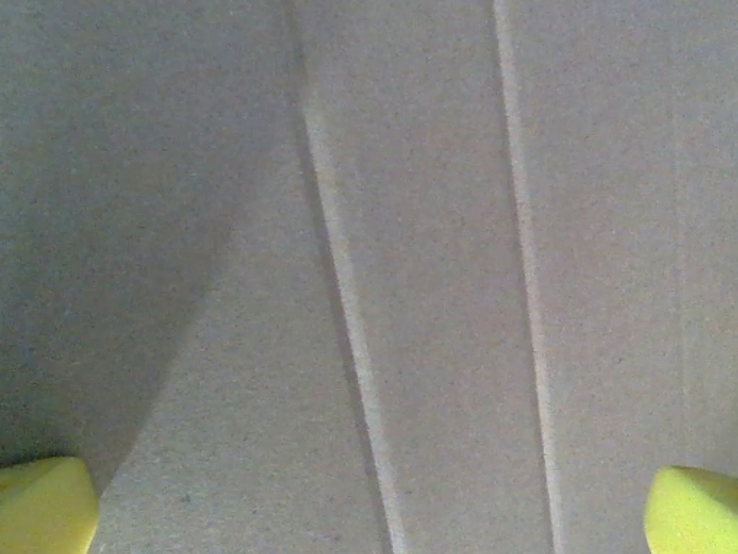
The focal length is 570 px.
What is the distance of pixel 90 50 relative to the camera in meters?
0.088

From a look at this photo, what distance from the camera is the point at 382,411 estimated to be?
0.126m

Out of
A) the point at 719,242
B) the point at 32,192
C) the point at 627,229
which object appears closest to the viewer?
the point at 32,192

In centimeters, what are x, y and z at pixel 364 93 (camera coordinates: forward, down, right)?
(11.4, -3.7, -0.1)

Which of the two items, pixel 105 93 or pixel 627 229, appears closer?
pixel 105 93

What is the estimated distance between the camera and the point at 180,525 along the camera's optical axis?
10.5 cm

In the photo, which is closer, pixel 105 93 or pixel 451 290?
pixel 105 93

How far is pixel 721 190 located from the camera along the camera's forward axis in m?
0.188

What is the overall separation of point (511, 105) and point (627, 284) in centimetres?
6.9

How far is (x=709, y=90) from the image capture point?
0.582ft

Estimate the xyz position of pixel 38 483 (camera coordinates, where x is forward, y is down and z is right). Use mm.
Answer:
(77, 29, -46)

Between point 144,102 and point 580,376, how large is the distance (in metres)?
0.132

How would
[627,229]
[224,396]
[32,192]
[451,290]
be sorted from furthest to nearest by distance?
[627,229]
[451,290]
[224,396]
[32,192]

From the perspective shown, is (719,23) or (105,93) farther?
(719,23)

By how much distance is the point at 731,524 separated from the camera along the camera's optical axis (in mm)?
71

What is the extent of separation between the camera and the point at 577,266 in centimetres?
15.5

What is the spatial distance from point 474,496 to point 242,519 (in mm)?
63

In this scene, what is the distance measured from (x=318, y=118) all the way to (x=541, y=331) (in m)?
0.082

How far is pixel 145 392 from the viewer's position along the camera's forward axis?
98 mm

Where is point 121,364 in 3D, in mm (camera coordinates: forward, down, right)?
(96, 15, -43)

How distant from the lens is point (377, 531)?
13.0 centimetres

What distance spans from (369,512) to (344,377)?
0.034 metres
